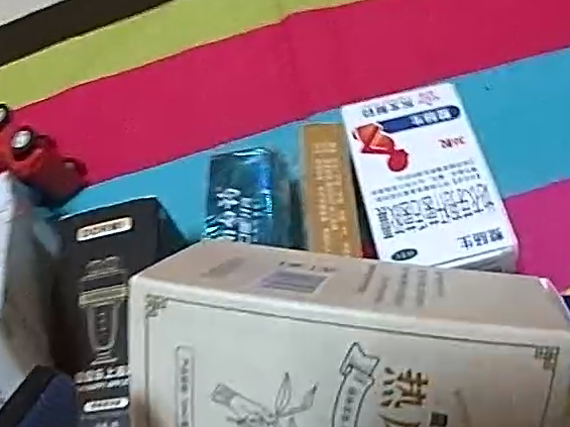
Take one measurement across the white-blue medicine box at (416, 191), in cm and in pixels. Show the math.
Physical size ≈ 4.1 cm
Edges: (363, 205), (491, 172)
Size in the image = √((491 − 363)² + (205 − 172)²) = 132 px
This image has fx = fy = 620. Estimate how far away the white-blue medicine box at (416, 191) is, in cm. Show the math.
Depth = focal length × physical size / size in the image = 620 × 4.1 / 132 = 19.3 cm
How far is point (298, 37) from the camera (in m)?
0.29
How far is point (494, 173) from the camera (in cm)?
23.5
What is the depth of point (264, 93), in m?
0.28
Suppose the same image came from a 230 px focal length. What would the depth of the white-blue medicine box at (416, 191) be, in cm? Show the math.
Depth = focal length × physical size / size in the image = 230 × 4.1 / 132 = 7.1 cm
